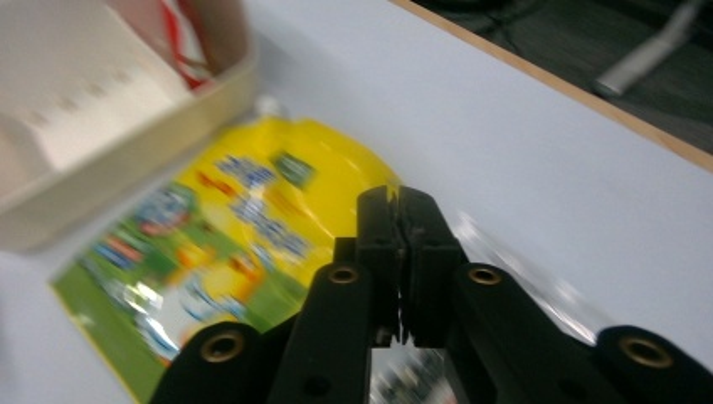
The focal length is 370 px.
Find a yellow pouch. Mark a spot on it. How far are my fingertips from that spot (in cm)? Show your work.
Where the fingertips would meet: at (384, 222), depth ≈ 11.2 cm
Yellow pouch: at (244, 228), depth ≈ 22.9 cm
Forward = object depth - fingertip depth = 22.9 - 11.2 = 11.7 cm
Right of the fingertips ≈ -7.8 cm
Down from the fingertips ≈ 1.0 cm
Total distance = sqrt(forward^2 + right^2 + down^2) = sqrt(11.7^2 + (-7.8)^2 + 1.0^2) = 14.1 cm
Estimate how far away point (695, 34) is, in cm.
132.3
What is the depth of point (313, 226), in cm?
23.4
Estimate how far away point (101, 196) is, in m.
0.25
